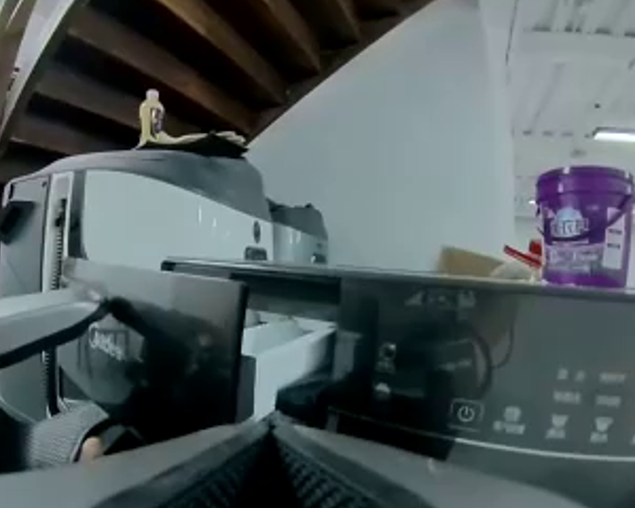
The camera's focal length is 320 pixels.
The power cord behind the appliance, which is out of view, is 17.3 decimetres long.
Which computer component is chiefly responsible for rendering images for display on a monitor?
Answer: The graphics processing unit.
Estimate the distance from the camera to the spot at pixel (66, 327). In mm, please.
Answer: 124 mm.
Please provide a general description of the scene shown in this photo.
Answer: The photo shows a washing machine area beneath a dark wooden staircase, with a glossy dark control panel and a partly open compartment in the foreground. A purple bucket stands on top of the appliance at the right, and a pale bottle rests on a grey, rounded object at the left. A plain white wall and a bright ceiling light are visible in the background.
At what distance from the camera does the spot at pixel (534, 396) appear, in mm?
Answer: 156 mm.
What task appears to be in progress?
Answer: Opening or closing an appliance drawer.
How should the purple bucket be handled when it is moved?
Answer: It should be kept upright and supported securely so that any contents do not spill.
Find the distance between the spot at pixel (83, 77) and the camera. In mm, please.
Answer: 1055 mm.
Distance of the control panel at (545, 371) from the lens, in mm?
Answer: 156 mm.
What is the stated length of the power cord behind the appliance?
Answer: The power cord is stated to be 17.3 decimetres long.
